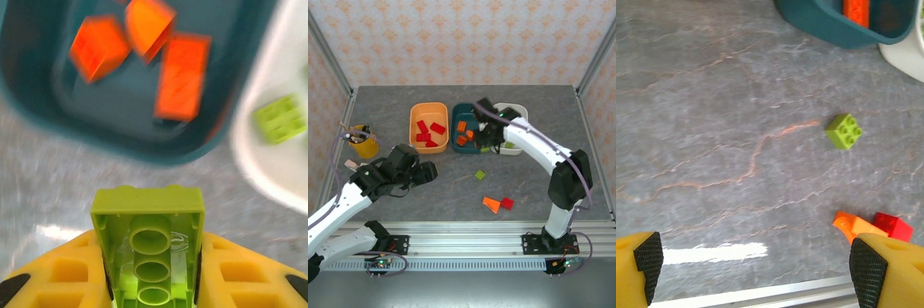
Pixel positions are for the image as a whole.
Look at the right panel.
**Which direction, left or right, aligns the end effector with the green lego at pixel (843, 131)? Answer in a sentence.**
Relative to my fingers, the green lego at pixel (843, 131) is on my right.

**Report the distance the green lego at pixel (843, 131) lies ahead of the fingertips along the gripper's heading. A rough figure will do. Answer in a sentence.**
Along the tool axis, the green lego at pixel (843, 131) sits beyond the tool tip by 221 mm.

